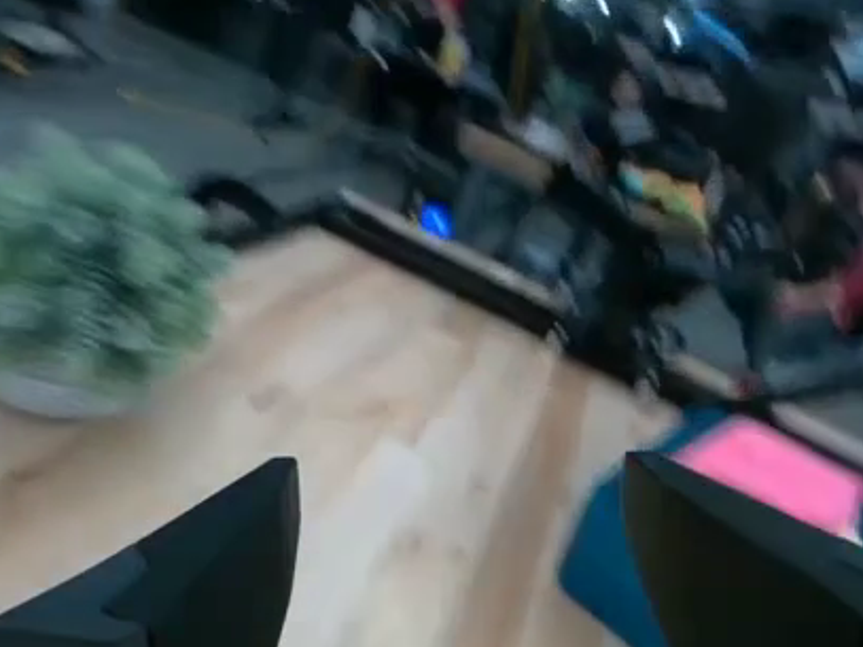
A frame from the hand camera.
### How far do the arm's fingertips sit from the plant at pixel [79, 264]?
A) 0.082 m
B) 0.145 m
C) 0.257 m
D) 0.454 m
C

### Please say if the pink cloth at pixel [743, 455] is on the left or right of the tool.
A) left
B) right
B

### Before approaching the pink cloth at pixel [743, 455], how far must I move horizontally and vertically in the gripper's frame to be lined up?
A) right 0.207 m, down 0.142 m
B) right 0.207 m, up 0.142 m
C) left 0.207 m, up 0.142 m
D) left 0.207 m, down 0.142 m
A

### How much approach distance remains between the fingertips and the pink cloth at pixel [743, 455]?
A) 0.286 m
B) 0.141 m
A

